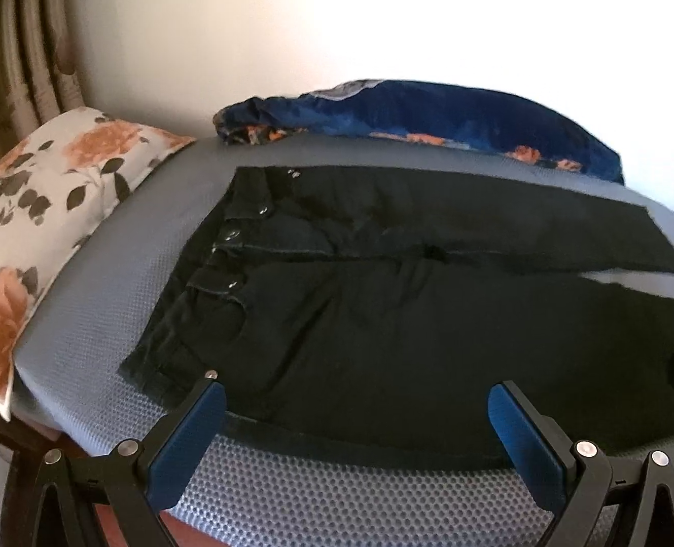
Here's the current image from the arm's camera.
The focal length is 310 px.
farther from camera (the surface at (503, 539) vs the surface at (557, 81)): the surface at (557, 81)
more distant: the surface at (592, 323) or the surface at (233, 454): the surface at (592, 323)
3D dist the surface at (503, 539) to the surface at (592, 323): 26.1 cm
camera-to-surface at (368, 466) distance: 21.0 cm
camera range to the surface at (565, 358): 25.3 cm
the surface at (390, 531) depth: 17.0 cm
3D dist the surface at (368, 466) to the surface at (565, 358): 22.6 cm
